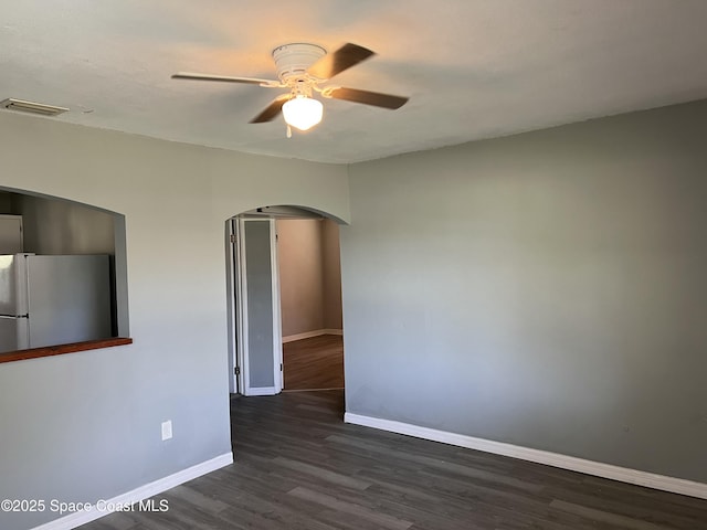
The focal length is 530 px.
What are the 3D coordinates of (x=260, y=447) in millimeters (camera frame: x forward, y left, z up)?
(4242, 746, -1462)

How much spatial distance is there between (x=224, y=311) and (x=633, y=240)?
2.86 meters

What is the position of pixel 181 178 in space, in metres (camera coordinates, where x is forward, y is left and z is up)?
(3.70, 1.20, 0.60)

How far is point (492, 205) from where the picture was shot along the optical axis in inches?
156

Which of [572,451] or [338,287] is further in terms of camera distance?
[338,287]

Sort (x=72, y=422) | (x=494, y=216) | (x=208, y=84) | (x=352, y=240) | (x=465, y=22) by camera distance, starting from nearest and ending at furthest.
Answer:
(x=465, y=22)
(x=208, y=84)
(x=72, y=422)
(x=494, y=216)
(x=352, y=240)

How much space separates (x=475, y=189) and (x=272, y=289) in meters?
2.82

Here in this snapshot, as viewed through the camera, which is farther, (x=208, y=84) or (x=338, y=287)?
(x=338, y=287)

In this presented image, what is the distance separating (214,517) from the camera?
3119 mm

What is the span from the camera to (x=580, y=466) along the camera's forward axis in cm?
360

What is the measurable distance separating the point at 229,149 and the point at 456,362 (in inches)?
94.6

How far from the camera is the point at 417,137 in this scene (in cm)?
382

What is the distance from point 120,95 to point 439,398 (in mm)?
3140

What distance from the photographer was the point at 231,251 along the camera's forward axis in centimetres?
595

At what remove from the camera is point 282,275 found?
8.95 meters

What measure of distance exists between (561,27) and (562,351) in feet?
7.65

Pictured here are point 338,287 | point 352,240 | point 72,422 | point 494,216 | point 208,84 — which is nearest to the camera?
point 208,84

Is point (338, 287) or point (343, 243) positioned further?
point (338, 287)

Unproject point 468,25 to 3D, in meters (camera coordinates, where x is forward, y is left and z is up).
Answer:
(1.96, -0.43, 0.88)

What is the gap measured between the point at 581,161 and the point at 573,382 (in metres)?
1.49

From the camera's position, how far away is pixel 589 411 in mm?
3562

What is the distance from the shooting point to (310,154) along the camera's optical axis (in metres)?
4.26

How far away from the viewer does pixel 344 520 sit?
305 cm
